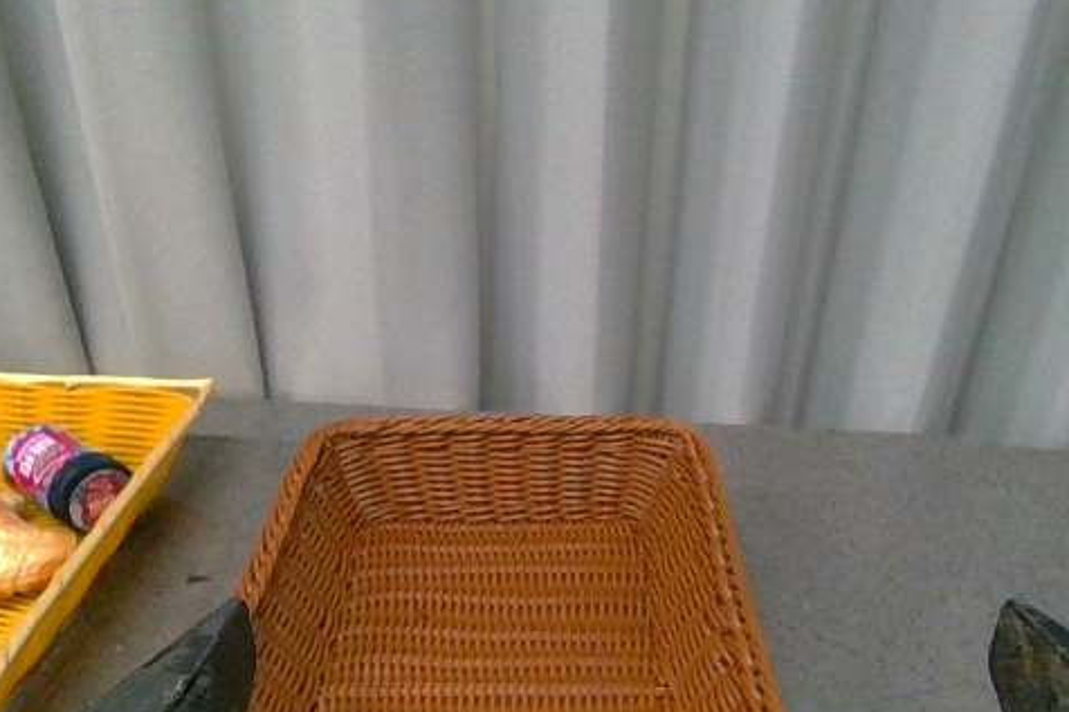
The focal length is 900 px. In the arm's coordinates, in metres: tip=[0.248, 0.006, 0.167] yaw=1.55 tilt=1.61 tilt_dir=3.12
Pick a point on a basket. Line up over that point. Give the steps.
Basket: pixel (488, 706)
Going straight down, the gripper lands: below the picture
Offset right in the picture ~ -0.035 m
Offset up in the picture ~ 0.239 m
Picture right, in the arm's axes = (cos(yaw), sin(yaw)) = (cos(1.55), sin(1.55)) = (0.021, 1.000)
Picture up, in the arm's axes = (-sin(yaw), cos(yaw)) = (-1.000, 0.021)
Move = offset right * picture right + offset up * picture up = -0.035 * (0.021, 1.000) + 0.239 * (-1.000, 0.021) = (-0.240, -0.030) m
Goal = tip + move = (0.248, 0.006) + (-0.240, -0.030) = (0.008, -0.024) m
Distance to move = sqrt((-0.240)**2 + (-0.030)**2) = 0.242 m
Lined up already (within 0.02 m)? 0.242 >= 0.02, so no
